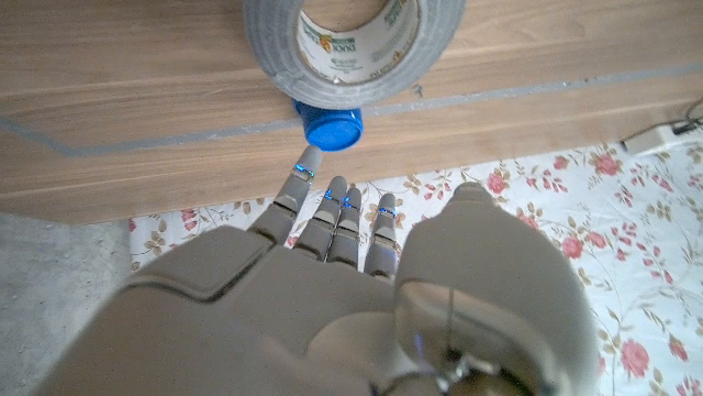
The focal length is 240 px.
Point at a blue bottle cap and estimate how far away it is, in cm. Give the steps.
Location: (333, 125)
Edge pixels: (304, 125), (362, 133)
Size in the image = √((362 - 304)² + (133 - 125)²) = 59 px
Real size ≈ 6.5 cm
Depth = focal length × real size / size in the image = 240 × 6.5 / 59 = 26.4 cm
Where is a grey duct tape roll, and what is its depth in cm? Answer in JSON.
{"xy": [345, 41], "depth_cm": 20.4}
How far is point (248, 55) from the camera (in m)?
0.211
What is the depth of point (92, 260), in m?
0.517
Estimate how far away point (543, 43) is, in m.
0.263
